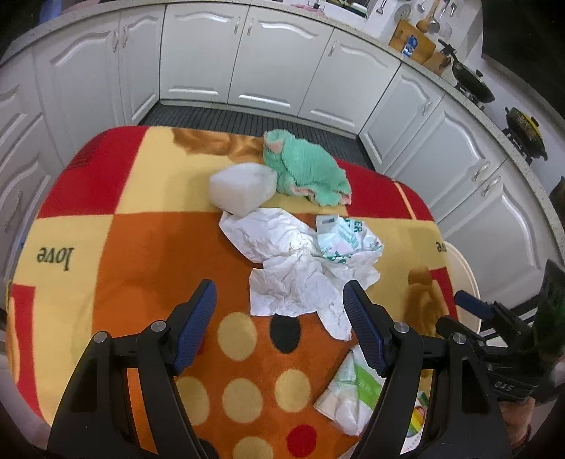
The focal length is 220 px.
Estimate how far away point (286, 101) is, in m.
1.176
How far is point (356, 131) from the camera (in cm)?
135.0
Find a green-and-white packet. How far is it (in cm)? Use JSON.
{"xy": [353, 392], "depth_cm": 12.6}
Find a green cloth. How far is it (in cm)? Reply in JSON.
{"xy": [305, 171], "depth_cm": 20.1}
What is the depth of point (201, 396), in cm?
11.7
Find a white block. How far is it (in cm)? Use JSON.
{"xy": [244, 186], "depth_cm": 18.6}
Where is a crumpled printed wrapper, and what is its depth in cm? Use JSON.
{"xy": [348, 240], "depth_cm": 18.0}
